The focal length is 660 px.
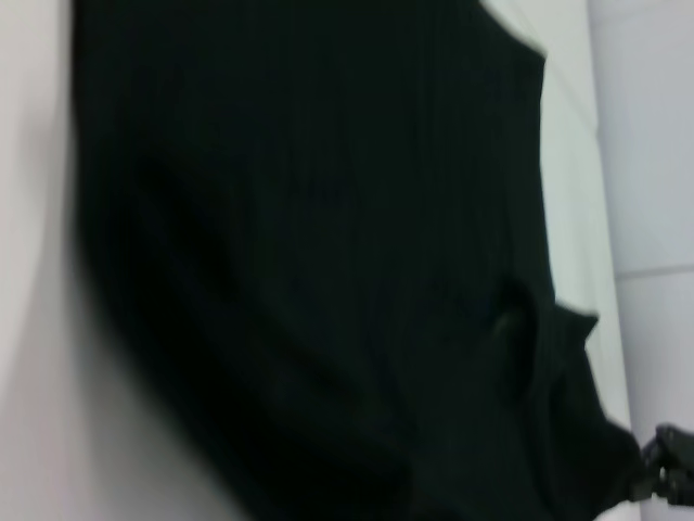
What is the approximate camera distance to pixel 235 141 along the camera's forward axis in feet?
0.779

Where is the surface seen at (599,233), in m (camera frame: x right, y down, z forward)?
(0.328, -0.038, 0.841)

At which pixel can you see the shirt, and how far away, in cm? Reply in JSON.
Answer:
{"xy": [325, 250], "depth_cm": 28.0}

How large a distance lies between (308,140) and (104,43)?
10.5 cm

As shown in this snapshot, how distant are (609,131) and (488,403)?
0.648m

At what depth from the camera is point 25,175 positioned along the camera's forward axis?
0.167 meters

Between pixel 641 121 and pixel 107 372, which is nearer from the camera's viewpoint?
pixel 107 372

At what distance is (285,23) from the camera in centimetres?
27.8

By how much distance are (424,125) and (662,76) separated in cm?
66.3

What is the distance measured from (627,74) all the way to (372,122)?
28.74 inches

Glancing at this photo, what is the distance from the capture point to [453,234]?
1.338 feet

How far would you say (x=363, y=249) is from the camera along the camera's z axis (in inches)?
12.27

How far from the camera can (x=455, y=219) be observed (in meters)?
0.415

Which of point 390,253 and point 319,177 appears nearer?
point 319,177

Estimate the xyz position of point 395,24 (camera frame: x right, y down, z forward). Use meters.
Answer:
(0.031, -0.135, 0.375)

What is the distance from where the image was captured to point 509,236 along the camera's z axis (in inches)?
19.81

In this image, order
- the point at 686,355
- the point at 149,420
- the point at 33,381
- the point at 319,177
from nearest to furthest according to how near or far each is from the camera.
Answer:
the point at 33,381 → the point at 149,420 → the point at 319,177 → the point at 686,355

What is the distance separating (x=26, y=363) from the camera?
0.161 metres
